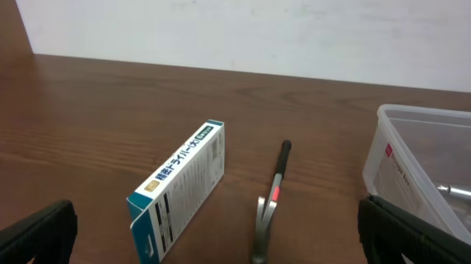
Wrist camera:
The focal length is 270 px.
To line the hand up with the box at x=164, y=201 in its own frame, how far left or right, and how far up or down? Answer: left by 50 mm and down by 90 mm
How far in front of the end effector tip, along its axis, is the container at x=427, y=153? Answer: 194 mm
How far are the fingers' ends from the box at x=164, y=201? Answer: 141 mm
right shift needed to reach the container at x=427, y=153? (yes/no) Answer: yes
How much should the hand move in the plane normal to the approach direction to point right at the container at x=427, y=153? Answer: right by 242 mm and down by 107 mm
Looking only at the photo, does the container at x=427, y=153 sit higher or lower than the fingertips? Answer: higher
